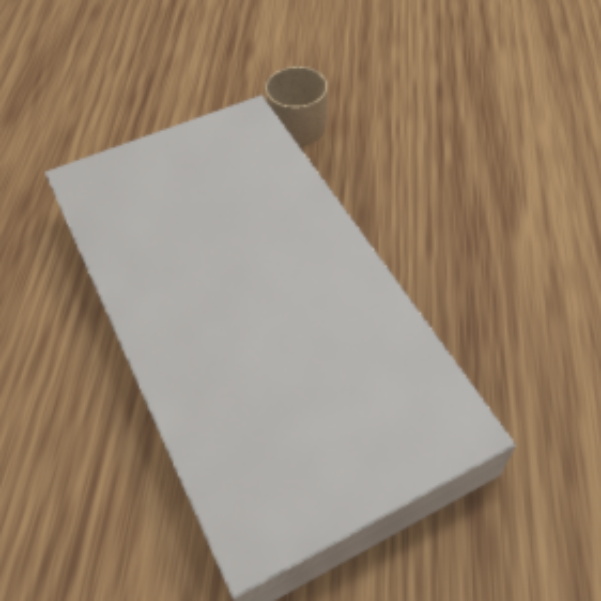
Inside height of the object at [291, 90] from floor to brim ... 26 mm
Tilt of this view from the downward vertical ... 35 degrees
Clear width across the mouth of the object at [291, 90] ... 33 mm
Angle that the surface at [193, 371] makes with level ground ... 0 degrees
